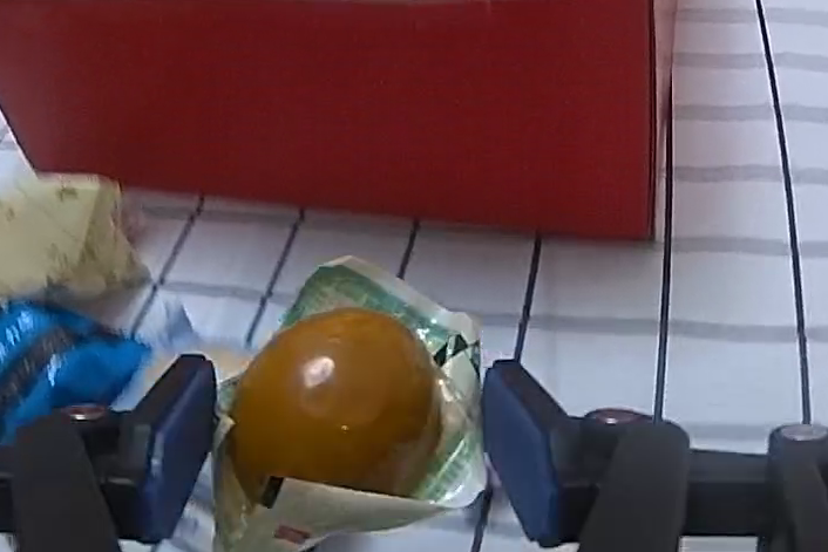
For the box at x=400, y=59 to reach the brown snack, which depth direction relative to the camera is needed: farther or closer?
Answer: Closer.
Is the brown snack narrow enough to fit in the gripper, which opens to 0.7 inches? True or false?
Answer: False.
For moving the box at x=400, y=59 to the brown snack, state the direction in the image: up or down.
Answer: Down.
